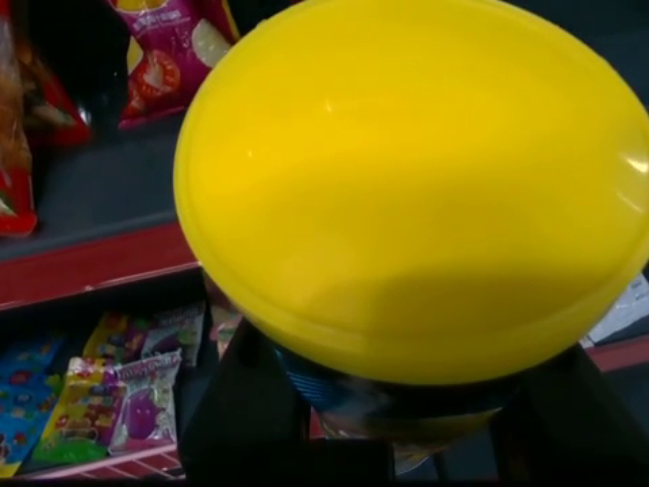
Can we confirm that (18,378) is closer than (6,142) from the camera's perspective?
No

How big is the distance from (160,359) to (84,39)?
1.534 ft

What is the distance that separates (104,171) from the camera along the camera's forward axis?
0.428 m

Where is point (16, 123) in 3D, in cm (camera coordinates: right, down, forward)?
(-28.4, -11.1, 42.6)

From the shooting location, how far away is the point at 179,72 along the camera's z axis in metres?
0.444

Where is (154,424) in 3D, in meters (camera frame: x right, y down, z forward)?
(-0.253, 0.273, 0.666)

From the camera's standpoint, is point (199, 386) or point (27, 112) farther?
point (199, 386)

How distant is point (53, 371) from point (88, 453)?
0.184 meters

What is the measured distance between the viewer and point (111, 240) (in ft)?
1.160

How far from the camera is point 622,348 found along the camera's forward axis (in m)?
0.616

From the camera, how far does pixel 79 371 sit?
763 millimetres

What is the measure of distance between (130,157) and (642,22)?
540mm

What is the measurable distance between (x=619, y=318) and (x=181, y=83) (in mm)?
678

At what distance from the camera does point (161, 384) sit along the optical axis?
0.690 metres

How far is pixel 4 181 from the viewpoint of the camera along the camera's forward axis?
39.0 centimetres

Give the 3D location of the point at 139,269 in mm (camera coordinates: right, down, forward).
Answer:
(-147, 22, 360)

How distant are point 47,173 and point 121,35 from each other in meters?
0.179

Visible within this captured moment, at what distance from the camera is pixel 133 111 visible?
0.475m

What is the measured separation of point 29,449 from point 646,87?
955 millimetres

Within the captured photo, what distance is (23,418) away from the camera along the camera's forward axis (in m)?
0.757
